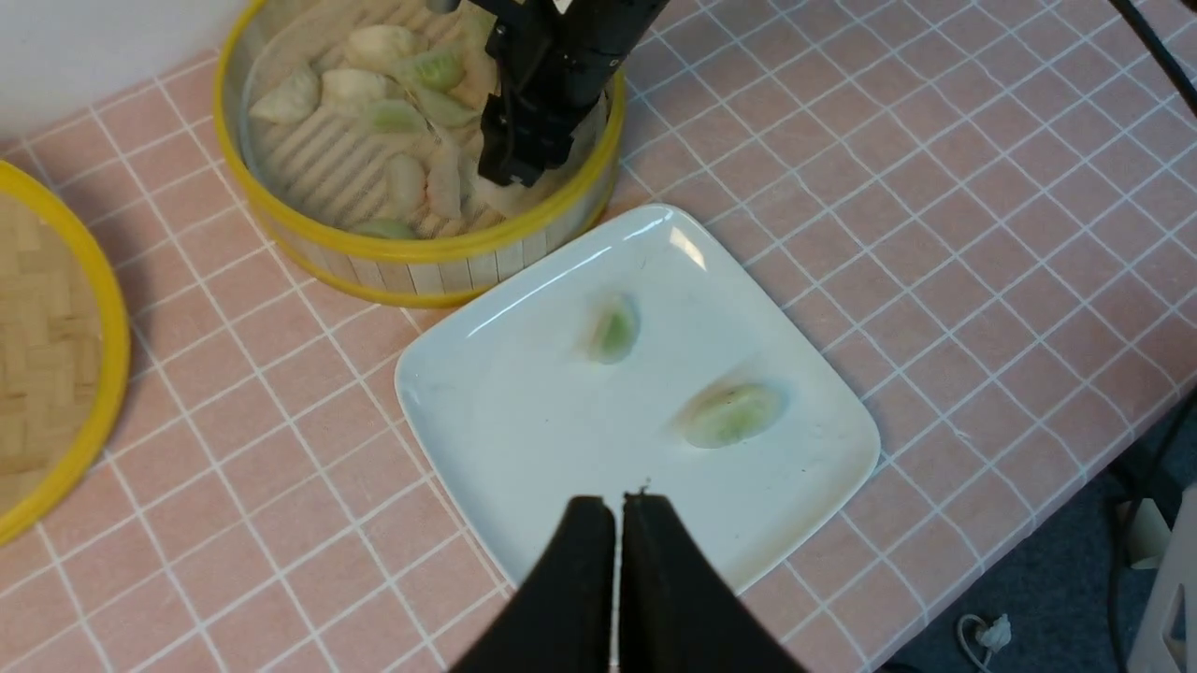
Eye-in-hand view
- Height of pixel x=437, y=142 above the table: 3.2 centimetres
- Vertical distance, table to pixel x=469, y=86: 3.4 centimetres
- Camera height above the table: 49.5 centimetres
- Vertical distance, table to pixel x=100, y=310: 2.8 centimetres
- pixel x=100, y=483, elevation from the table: 0.0 centimetres
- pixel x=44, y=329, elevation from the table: 2.1 centimetres
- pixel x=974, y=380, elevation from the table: 0.0 centimetres
